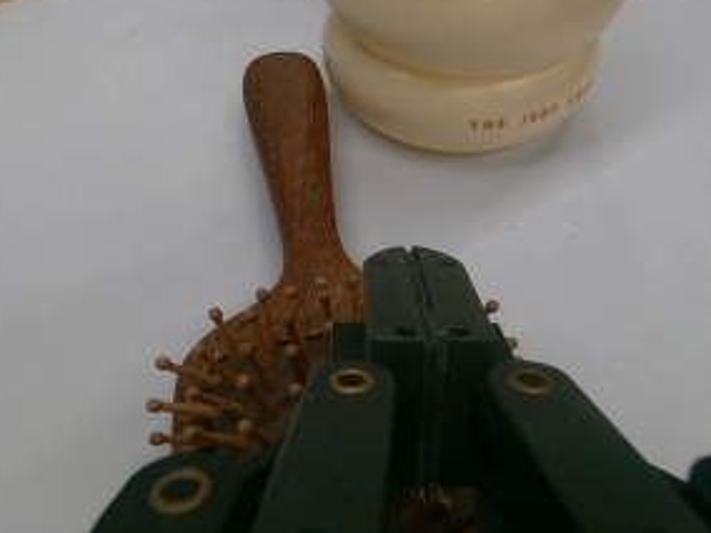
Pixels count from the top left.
At what distance from the camera does pixel (26, 276) appear in cm?
17.3cm.
At what distance from the camera does pixel (6, 131) appear in cm?
21.2cm.
At what distance from the camera does the cup at pixel (474, 48) appear in cm?
15.6cm.
At what distance from the camera does the hairbrush at pixel (286, 176) appear in cm?
17.3cm.
At what distance from the camera does pixel (434, 464) appear in cm?
7.9cm.
